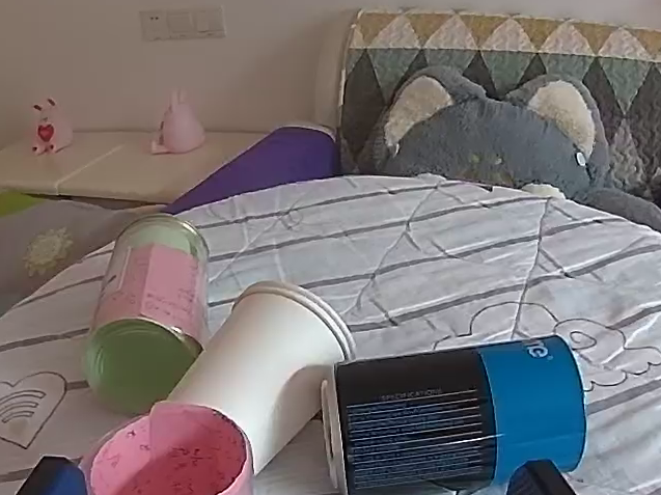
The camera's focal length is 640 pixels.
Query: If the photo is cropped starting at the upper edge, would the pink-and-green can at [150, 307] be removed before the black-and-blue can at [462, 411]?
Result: yes
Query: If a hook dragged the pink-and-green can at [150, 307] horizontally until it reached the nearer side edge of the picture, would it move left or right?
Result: left
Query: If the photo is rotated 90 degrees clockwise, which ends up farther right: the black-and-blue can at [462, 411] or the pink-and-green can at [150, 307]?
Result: the pink-and-green can
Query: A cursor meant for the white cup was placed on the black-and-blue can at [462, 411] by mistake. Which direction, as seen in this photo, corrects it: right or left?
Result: left
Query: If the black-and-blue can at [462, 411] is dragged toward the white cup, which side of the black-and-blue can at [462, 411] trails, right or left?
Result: right
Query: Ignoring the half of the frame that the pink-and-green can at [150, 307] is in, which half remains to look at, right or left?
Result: right
